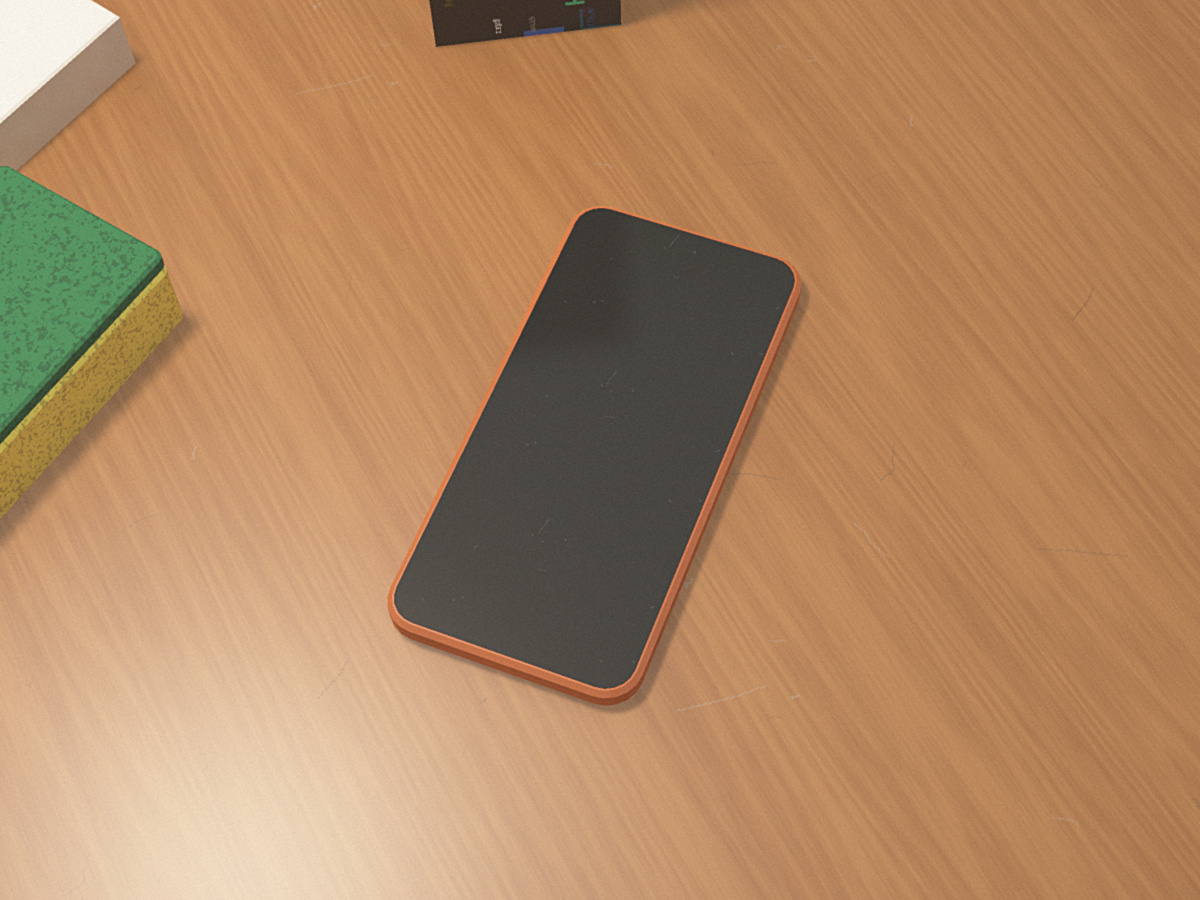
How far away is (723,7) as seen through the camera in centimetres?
65.2

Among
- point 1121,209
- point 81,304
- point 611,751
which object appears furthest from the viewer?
point 1121,209

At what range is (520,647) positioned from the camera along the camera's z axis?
20.74 inches

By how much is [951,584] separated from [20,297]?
27.4 centimetres

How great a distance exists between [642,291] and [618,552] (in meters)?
0.09

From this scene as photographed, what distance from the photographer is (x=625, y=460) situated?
1.822 feet

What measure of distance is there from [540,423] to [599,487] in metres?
0.03

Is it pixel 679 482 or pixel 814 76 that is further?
pixel 814 76

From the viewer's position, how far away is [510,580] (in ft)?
1.76

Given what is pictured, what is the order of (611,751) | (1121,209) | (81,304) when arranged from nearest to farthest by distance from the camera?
(611,751) → (81,304) → (1121,209)

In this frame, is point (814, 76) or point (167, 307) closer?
point (167, 307)

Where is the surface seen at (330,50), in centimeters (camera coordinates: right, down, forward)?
(-8.9, -13.1, 64.7)

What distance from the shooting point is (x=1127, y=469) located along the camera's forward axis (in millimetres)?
559

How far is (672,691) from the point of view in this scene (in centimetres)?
52.8

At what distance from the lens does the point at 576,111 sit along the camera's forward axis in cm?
63.1

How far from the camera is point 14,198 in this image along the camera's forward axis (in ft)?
1.89

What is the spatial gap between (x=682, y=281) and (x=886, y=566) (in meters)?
0.11

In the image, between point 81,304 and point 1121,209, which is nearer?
point 81,304

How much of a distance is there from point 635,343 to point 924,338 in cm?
8.6

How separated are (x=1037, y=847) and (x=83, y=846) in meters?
0.25

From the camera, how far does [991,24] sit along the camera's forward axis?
0.65m

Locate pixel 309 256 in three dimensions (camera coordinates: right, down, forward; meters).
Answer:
(-0.089, -0.059, 0.604)

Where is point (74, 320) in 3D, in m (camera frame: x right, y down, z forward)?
(-0.148, -0.036, 0.554)
